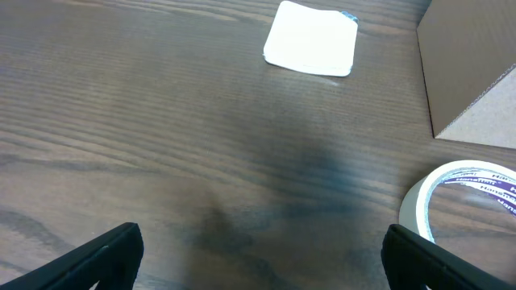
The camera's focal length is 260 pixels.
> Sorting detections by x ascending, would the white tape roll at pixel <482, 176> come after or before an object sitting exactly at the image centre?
After.
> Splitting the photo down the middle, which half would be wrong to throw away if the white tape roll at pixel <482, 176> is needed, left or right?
Right.
